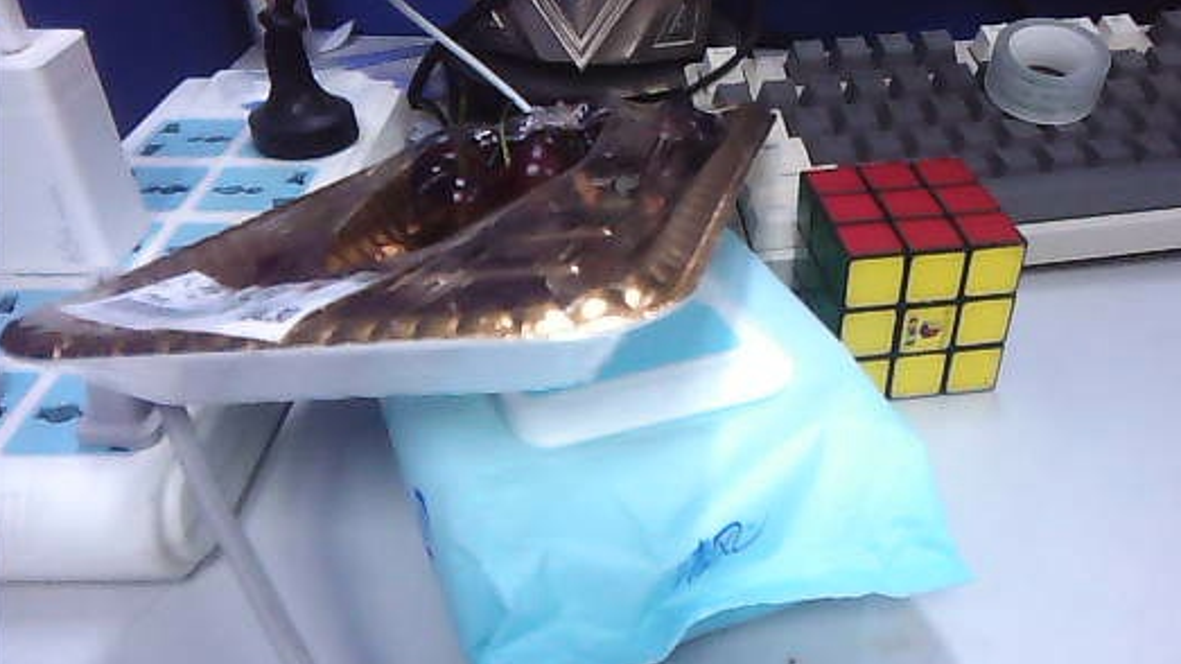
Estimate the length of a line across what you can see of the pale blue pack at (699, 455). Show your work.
True size ≈ 11.8 cm
Opposite edges: (428, 547), (882, 395)
Size in pixels = √((882 - 428)² + (547 - 395)²) = 479 px
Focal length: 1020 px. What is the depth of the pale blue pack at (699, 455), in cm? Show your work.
Depth = focal length × true size / size in pixels = 1020 × 11.8 / 479 = 25.1 cm
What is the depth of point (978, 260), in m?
0.29
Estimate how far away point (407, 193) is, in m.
0.30
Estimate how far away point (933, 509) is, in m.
0.25
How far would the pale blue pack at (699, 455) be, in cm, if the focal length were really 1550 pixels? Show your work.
Depth = focal length × true size / size in pixels = 1550 × 11.8 / 479 = 38.2 cm
